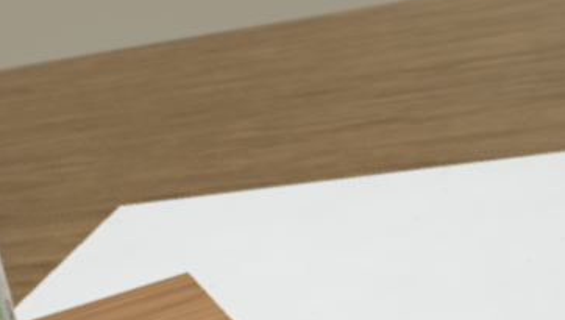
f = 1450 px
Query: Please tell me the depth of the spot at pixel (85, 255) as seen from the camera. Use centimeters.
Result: 91.0 cm
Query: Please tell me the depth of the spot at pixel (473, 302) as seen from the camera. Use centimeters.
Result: 71.1 cm
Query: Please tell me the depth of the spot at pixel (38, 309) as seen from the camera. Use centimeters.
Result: 83.0 cm
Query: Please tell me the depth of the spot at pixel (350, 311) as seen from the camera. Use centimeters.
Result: 73.2 cm
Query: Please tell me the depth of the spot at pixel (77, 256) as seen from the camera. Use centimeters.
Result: 91.0 cm
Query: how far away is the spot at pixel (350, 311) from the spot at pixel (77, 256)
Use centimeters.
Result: 24.2 cm
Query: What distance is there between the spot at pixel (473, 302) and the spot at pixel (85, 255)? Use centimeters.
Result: 29.4 cm
